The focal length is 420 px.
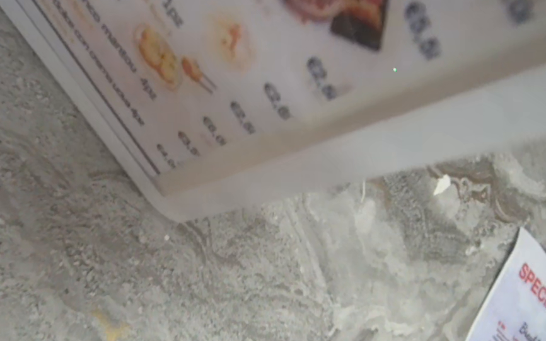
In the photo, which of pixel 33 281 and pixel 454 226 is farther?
pixel 454 226

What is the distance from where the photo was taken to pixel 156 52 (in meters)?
0.105

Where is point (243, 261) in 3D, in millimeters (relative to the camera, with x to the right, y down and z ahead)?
(-12, 34, 165)

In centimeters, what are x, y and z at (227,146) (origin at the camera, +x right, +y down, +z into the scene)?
(-1.2, -0.5, 11.0)

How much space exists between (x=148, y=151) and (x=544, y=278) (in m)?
0.237

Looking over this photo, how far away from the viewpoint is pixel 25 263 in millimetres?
127

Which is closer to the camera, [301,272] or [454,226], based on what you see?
[301,272]

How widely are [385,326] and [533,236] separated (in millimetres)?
109

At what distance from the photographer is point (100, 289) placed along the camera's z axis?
0.454ft

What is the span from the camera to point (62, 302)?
0.133 meters

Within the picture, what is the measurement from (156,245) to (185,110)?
0.190 ft

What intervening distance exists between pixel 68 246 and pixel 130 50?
0.217 feet

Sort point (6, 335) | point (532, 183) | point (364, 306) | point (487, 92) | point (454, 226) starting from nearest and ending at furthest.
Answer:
point (487, 92), point (6, 335), point (364, 306), point (454, 226), point (532, 183)

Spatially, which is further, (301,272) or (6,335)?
(301,272)

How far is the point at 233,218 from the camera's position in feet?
0.536

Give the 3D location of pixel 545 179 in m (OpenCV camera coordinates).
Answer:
(0.153, 0.006, 0.259)

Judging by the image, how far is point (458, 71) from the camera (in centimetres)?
7.1

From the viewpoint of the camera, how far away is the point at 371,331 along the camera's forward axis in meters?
0.196

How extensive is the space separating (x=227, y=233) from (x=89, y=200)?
5.3cm

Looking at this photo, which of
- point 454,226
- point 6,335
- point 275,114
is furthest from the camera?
point 454,226

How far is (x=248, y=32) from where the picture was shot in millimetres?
87

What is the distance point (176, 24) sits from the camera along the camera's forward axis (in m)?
0.097
